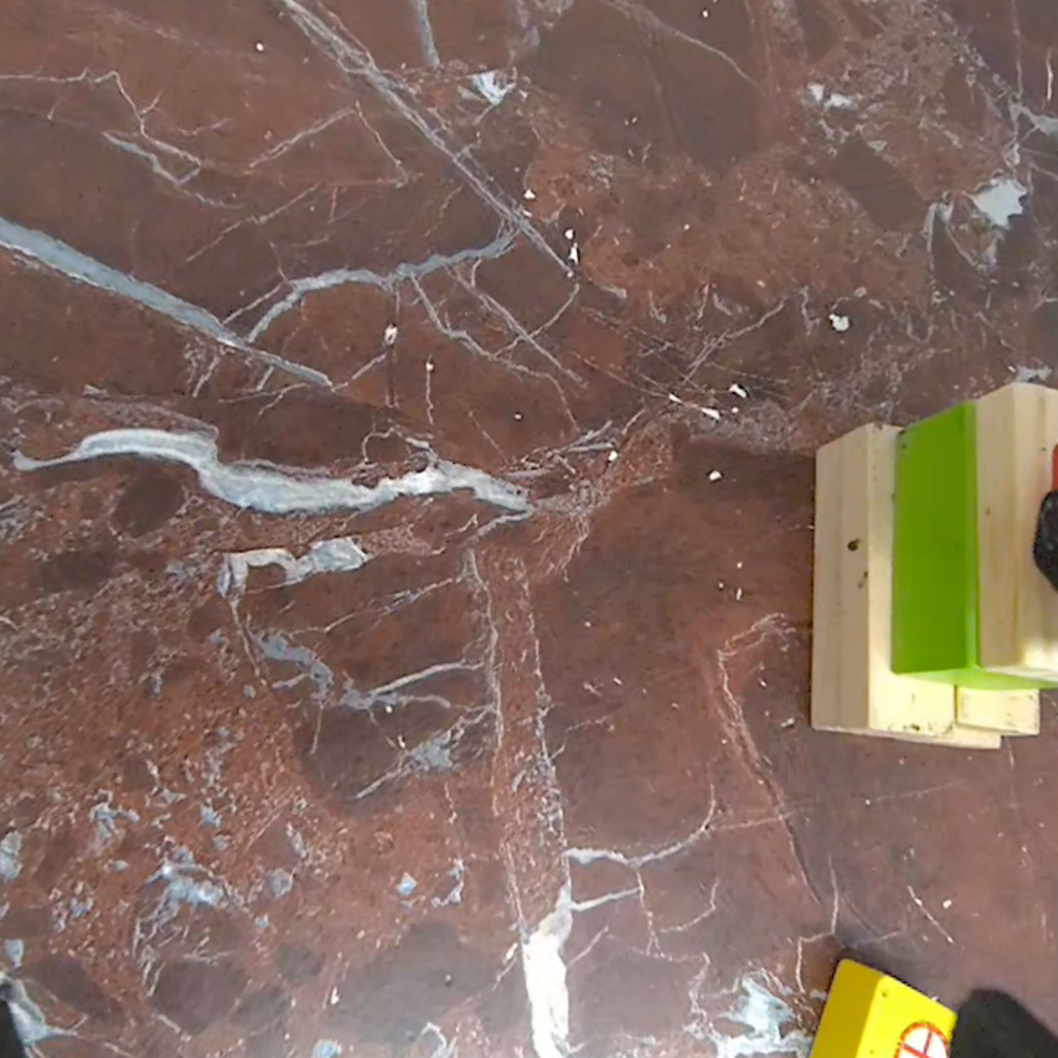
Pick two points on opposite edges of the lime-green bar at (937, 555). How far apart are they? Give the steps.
True size ~ 6.4 cm
Endpoints: (910, 425), (965, 685)
Size in pixels = sqrt((965 - 910)**2 + (685 - 425)**2) = 266 px
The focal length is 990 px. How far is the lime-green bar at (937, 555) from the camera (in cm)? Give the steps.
Depth = focal length * true size / size in pixels = 990 * 6.4 / 266 = 23.8 cm
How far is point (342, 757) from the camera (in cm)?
24.2
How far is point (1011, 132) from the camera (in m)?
0.34
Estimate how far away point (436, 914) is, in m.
0.24
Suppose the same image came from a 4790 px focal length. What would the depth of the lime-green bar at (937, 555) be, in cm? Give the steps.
Depth = focal length * true size / size in pixels = 4790 * 6.4 / 266 = 115.2 cm
